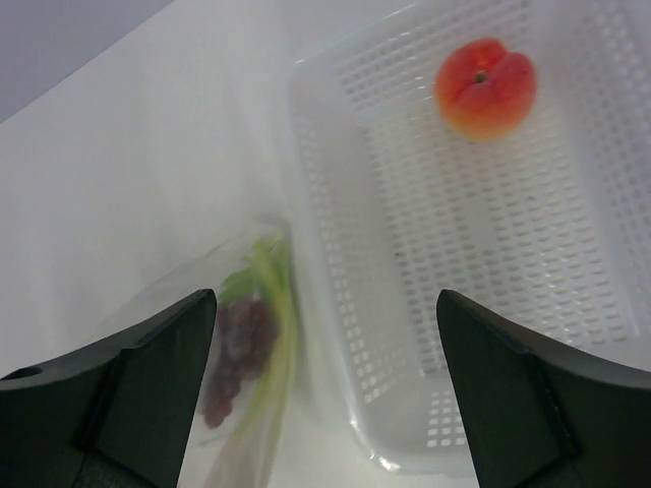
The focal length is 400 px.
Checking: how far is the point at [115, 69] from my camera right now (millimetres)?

~555 mm

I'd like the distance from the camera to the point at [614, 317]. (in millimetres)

~327 mm

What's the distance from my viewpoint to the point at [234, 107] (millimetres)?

~480 mm

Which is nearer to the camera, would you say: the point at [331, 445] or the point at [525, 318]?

The point at [525, 318]

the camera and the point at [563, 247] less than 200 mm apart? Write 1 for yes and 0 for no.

0

